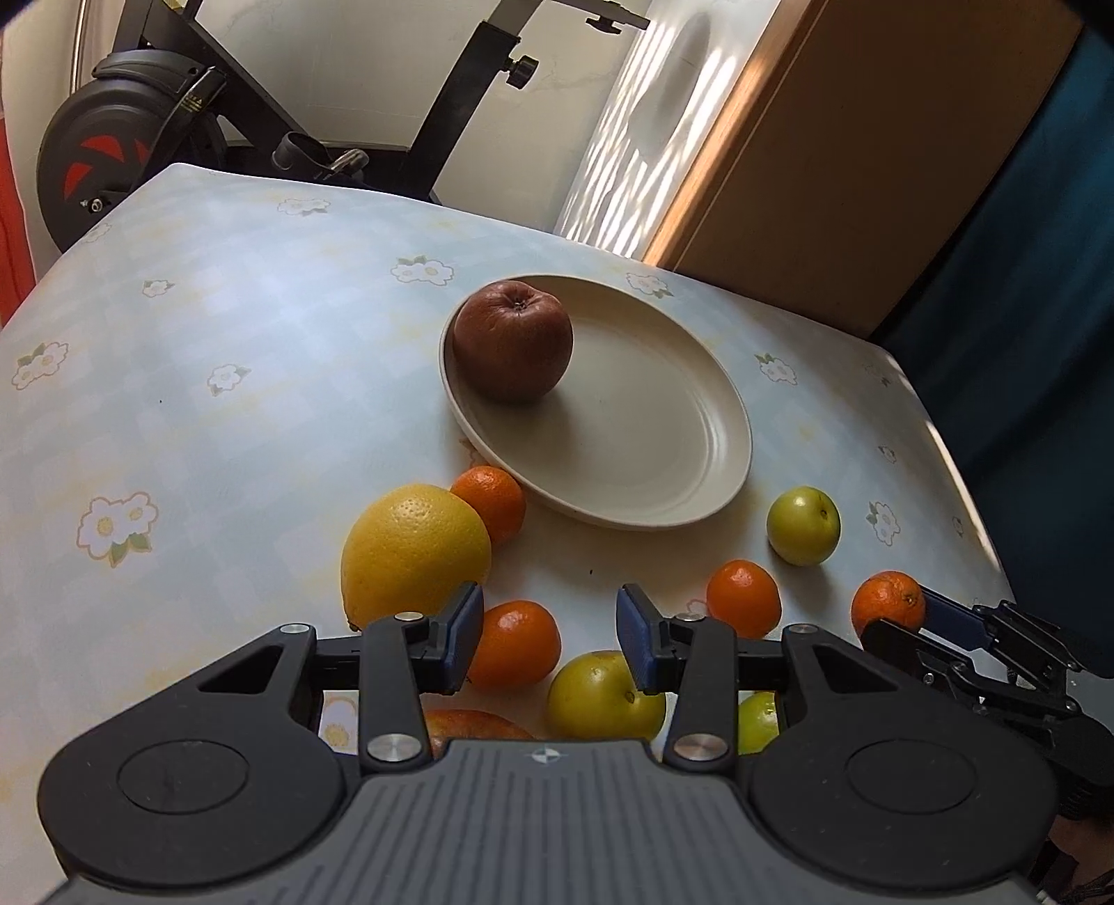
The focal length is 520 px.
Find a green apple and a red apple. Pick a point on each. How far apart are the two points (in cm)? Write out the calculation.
Green apple: at (802, 523), depth ≈ 27.5 cm
Red apple: at (512, 334), depth ≈ 25.2 cm
Difference across the image ≈ 19.0 cm
Depth difference = 27.5 - 25.2 = 2.3 cm
Total distance = √(difference across the image² + depth difference²) = √(19.0² + 2.3²) = 19.1 cm
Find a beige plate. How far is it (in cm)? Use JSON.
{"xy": [640, 438], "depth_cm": 31.3}
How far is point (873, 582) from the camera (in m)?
0.205
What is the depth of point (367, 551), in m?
0.172
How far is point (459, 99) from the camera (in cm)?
60.0
